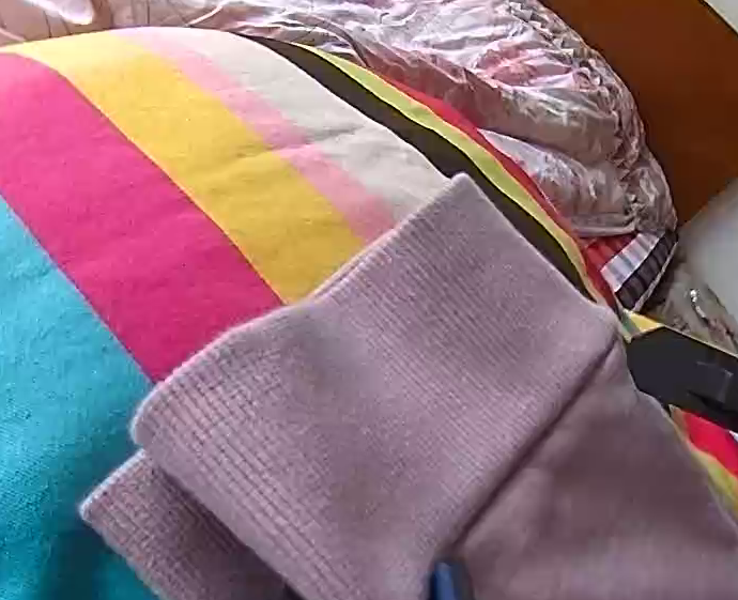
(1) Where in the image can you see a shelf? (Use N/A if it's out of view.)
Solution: N/A
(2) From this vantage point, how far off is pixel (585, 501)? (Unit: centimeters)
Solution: 14.6
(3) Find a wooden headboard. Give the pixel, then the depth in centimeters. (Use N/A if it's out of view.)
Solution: (662, 37), 135.6 cm
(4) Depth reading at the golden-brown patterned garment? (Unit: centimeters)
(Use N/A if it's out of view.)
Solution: N/A
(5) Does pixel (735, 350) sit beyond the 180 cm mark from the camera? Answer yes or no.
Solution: no
